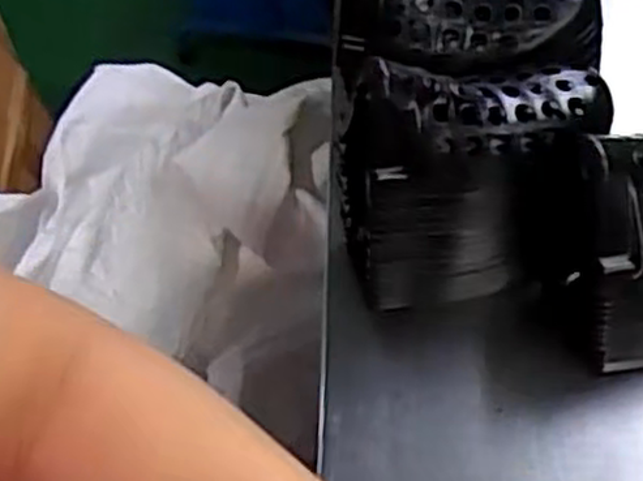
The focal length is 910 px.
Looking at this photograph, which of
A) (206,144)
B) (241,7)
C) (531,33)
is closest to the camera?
(531,33)

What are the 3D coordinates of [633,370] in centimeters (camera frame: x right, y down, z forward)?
(16.5, 6.9, 46.8)

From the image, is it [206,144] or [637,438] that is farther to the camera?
[206,144]

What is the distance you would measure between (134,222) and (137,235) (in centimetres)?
1.2

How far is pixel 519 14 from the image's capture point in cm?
49.6

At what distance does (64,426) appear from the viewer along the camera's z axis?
321mm

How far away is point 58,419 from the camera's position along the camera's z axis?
32.2 centimetres

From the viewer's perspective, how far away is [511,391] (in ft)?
1.576

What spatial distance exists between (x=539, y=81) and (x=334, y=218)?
5.71 inches

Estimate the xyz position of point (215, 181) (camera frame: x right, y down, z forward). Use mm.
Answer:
(-84, -48, 767)

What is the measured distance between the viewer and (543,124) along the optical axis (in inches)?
17.34

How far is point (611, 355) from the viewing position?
17.98 inches

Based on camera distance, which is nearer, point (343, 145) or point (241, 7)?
point (343, 145)

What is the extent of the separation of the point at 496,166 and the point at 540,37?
0.104 metres

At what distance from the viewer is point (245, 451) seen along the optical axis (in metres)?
0.321

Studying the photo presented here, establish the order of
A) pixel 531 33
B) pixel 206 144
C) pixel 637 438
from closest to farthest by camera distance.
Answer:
pixel 637 438 < pixel 531 33 < pixel 206 144

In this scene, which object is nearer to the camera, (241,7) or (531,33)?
(531,33)

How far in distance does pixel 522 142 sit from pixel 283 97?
1.262 feet

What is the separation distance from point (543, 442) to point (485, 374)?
0.050 metres

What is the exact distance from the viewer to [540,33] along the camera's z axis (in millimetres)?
499

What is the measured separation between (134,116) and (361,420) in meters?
0.571

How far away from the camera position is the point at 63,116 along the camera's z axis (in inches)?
37.90

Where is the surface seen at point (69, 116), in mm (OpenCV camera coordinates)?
(-246, -123, 954)
